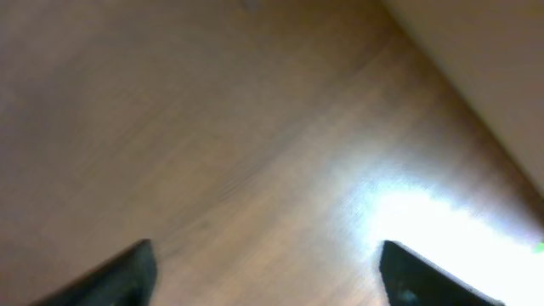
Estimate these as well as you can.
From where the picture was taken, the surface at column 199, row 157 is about 35.8 cm away.
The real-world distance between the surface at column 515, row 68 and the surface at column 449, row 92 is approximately 10.3 cm.
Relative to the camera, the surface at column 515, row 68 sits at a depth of 28.8 cm.
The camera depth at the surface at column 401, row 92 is 38.3 cm.
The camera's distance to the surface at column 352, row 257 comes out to 38.6 cm.
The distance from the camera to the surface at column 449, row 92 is 39.1 cm.
